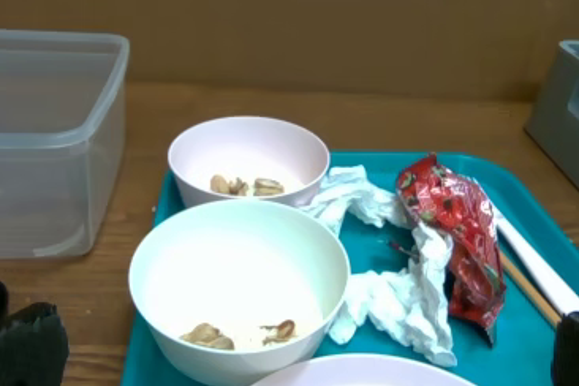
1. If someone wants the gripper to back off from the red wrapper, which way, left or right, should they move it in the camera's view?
left
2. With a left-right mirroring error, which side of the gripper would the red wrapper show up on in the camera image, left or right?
left
